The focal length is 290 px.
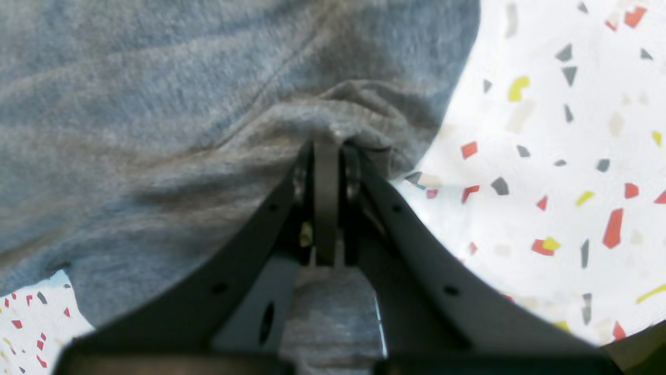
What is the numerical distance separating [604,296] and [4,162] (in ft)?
1.086

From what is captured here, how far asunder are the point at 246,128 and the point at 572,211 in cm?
16.9

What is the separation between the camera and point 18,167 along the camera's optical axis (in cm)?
15.3

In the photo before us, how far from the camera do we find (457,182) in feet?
0.487

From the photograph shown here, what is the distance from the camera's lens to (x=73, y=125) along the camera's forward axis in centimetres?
14.8

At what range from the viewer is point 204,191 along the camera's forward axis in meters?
0.146

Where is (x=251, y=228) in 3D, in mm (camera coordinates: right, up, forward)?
(-22, -11, 77)

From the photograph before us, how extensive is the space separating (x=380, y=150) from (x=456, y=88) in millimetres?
51

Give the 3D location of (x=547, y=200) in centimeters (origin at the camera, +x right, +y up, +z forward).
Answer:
(10.9, -0.7, 14.5)

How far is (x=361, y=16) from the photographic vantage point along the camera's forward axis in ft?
0.411

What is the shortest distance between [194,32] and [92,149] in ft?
0.273

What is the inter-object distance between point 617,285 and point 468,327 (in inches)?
6.38

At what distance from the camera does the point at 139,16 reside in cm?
13.7

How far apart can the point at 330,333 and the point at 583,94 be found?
0.566ft

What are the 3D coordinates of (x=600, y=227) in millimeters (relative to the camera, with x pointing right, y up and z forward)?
(136, -20, 144)

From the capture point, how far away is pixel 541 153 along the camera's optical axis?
14.1cm

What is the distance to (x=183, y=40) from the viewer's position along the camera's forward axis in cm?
13.6

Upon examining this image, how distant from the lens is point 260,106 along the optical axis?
13.9cm

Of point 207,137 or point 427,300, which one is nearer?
point 427,300

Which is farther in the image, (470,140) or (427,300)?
(470,140)
